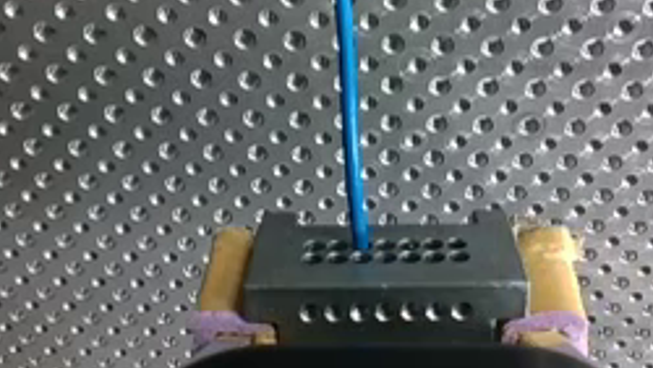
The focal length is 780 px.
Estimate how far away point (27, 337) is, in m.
0.442
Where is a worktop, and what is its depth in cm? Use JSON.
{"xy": [22, 71], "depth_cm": 32.9}
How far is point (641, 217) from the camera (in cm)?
37.4
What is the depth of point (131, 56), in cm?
32.6
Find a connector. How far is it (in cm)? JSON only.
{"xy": [380, 272], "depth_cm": 11.3}
